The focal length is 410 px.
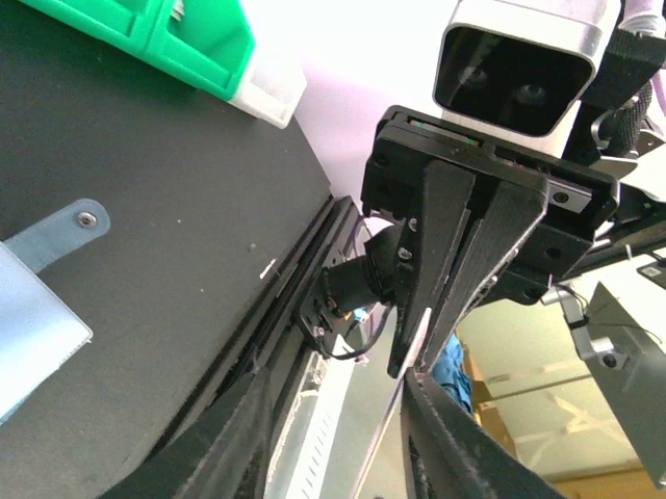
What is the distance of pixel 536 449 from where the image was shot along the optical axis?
3753 mm

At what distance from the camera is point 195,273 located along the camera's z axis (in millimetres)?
330

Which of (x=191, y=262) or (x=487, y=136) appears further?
(x=191, y=262)

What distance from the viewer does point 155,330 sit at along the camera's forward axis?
27.5 centimetres

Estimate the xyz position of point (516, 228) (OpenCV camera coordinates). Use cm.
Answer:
(6.6, -0.9, 14.7)

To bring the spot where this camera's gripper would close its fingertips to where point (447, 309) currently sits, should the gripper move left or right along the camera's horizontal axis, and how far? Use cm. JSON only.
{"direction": "right", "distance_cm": 3.8}

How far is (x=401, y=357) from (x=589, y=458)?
4.514 metres

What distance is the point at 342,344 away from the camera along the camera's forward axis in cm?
51.3

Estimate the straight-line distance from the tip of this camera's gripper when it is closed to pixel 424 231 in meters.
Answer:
0.075

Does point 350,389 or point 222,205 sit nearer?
point 222,205

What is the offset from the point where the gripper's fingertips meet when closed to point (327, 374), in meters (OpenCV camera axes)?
(-0.008, 0.101, 0.355)

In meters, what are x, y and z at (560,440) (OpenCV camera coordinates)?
(2.039, 1.690, 3.648)

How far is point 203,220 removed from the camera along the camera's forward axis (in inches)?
14.34

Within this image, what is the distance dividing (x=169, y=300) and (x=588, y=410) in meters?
4.123

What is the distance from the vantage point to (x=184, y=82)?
39.5 cm

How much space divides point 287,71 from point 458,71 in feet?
1.427

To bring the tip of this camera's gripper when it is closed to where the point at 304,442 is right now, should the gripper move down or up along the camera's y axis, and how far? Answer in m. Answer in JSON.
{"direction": "down", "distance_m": 0.140}

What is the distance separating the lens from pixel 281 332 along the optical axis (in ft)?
1.344

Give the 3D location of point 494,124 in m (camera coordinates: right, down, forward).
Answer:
(0.060, -0.048, 0.152)

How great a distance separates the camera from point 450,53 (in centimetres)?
12.7

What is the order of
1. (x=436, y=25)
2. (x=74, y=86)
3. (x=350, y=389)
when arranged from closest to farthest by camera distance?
(x=74, y=86) < (x=350, y=389) < (x=436, y=25)

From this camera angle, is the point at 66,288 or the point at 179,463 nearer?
the point at 179,463

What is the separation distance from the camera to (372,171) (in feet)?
0.610

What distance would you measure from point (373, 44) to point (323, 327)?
48.7 centimetres

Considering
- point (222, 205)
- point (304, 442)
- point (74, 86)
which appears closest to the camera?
point (74, 86)

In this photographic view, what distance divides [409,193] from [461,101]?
0.168 feet

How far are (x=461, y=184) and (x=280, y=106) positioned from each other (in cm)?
41.5
